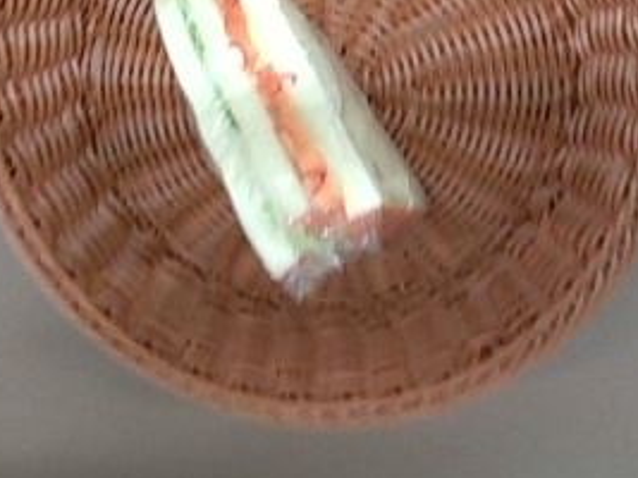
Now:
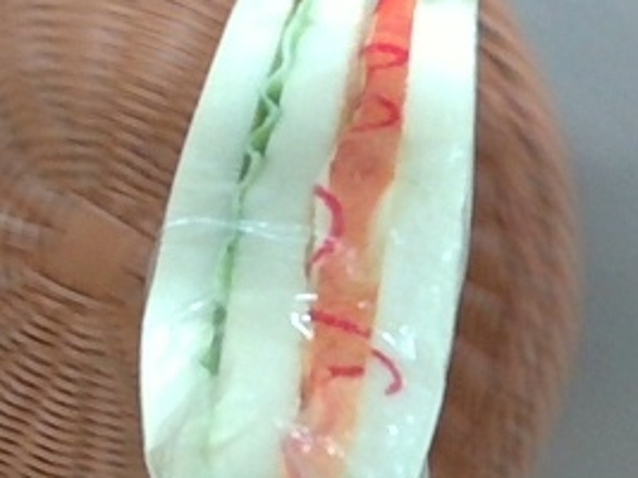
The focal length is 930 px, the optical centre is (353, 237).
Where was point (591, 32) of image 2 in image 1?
out of view
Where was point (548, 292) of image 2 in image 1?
out of view
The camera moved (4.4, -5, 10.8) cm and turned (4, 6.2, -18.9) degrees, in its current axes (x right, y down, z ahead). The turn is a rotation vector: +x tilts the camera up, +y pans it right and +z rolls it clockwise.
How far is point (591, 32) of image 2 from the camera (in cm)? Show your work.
Match in image 1: out of view, so can't triangulate
Estimated depth ≈ 29.7 cm
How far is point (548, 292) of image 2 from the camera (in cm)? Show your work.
Match in image 1: out of view, so can't triangulate
Estimated depth ≈ 25.9 cm
